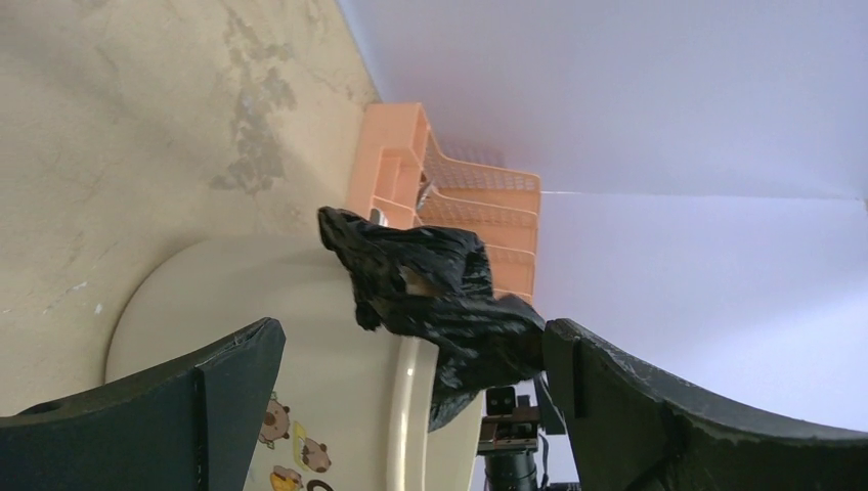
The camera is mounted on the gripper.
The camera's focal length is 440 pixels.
[INFO] which closer to hand, the bag @ (420, 270) or the small cartoon bear @ (275, 423): bag
